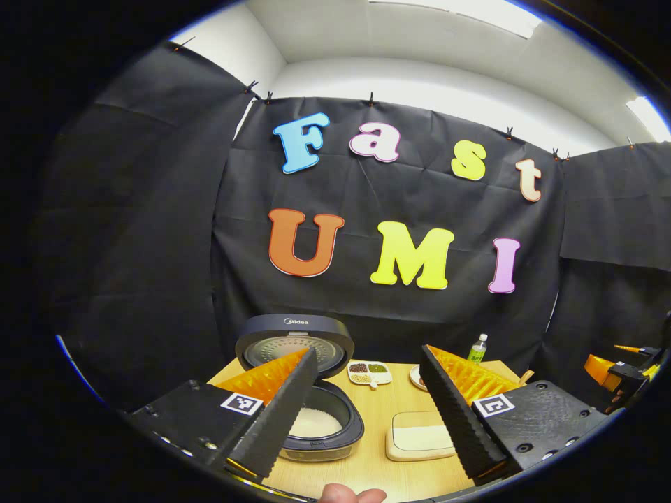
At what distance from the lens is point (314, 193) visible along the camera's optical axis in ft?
2.96

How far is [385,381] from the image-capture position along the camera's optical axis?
0.61 metres

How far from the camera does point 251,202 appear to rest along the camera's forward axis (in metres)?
0.89

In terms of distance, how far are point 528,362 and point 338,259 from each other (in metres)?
1.12

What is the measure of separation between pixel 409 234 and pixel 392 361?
64.9 cm

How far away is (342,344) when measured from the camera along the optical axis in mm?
353

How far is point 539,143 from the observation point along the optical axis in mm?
689

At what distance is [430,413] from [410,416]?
2.35 inches

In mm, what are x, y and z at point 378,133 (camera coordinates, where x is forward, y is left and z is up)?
(852, -166, 600)

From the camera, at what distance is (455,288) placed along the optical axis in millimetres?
835

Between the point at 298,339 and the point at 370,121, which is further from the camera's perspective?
the point at 370,121

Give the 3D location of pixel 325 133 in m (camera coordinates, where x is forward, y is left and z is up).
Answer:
(0.874, 0.070, 0.594)

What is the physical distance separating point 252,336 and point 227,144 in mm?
917

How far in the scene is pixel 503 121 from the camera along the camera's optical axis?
0.76m

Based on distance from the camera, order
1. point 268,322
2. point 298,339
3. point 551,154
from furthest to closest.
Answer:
point 551,154
point 298,339
point 268,322

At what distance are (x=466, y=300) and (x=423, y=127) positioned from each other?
91.6 centimetres

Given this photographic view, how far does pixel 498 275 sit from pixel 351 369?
30.01 inches

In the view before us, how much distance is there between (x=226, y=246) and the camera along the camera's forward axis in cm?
88.2

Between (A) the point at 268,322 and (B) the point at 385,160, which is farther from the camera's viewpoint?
(B) the point at 385,160

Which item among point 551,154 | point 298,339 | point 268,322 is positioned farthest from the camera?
point 551,154

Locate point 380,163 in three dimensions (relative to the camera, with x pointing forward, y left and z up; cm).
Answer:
(85.9, -17.6, 42.4)

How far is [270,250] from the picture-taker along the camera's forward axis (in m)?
0.90

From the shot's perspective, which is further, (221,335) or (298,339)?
(221,335)
